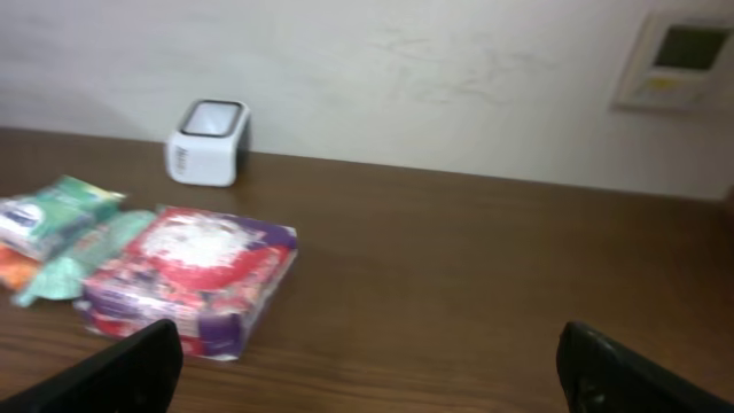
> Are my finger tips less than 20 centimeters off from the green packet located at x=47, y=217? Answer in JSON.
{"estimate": false}
